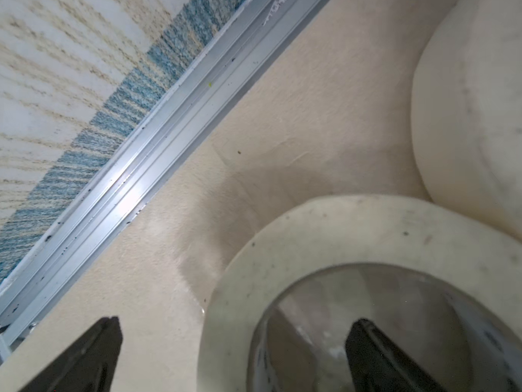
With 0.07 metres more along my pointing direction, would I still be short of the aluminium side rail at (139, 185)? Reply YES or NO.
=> YES
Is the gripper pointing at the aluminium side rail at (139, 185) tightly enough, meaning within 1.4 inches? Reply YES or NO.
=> NO
